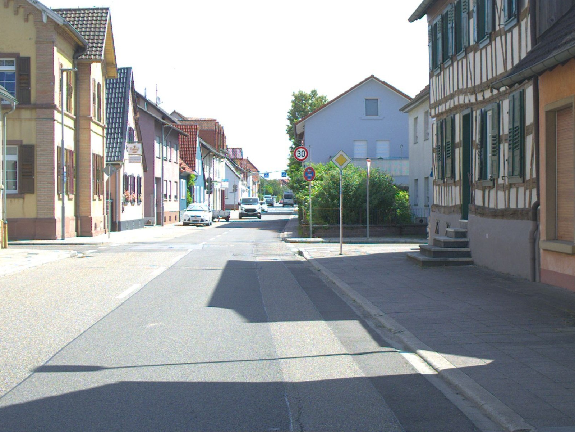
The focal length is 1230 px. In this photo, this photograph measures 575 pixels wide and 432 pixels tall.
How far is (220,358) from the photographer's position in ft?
38.3

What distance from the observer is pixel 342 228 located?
4924 cm

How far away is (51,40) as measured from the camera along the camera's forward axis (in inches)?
1815

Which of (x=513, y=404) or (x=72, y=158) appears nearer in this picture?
(x=513, y=404)

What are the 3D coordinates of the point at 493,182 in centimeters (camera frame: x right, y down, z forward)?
(420, -69, 2524)

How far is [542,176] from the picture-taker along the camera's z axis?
20842 mm

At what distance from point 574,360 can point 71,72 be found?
38.7m

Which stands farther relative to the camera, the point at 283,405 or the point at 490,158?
the point at 490,158

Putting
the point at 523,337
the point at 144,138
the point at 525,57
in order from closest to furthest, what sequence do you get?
the point at 523,337 → the point at 525,57 → the point at 144,138

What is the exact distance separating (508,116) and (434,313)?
27.2 feet

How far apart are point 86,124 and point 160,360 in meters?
41.9

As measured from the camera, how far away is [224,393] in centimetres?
961

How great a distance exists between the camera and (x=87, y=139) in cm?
5256

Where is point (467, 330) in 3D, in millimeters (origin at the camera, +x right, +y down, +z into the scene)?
(2041, 1289, 14006)

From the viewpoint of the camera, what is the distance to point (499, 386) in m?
9.91

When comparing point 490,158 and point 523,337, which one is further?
point 490,158

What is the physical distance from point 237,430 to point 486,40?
19057mm

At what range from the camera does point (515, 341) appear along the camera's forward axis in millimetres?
13014

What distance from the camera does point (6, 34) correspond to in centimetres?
4612

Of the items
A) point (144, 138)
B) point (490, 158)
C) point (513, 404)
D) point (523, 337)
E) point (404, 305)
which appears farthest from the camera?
point (144, 138)

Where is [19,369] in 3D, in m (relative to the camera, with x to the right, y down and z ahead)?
(-2.35, 1.33, 10.76)

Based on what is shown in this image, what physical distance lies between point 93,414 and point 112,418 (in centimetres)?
28

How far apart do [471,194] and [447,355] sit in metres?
16.9
